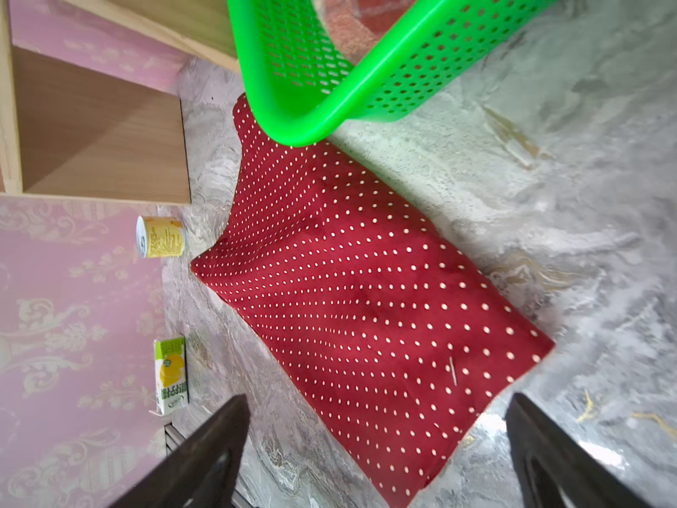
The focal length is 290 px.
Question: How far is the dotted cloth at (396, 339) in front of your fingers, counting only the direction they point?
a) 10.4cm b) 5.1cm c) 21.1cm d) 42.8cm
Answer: a

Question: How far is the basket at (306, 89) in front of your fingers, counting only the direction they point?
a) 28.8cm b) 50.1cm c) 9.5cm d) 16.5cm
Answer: d

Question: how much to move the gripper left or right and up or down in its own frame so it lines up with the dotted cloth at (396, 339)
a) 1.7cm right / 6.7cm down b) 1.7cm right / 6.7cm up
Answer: a

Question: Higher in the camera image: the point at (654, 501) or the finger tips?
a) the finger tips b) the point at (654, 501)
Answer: a

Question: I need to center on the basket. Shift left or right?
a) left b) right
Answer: a

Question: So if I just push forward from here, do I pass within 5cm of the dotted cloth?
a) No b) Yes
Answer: a

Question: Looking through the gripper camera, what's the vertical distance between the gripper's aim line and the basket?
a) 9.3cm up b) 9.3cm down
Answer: a

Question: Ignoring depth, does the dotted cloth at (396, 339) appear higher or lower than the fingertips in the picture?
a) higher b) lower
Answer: a

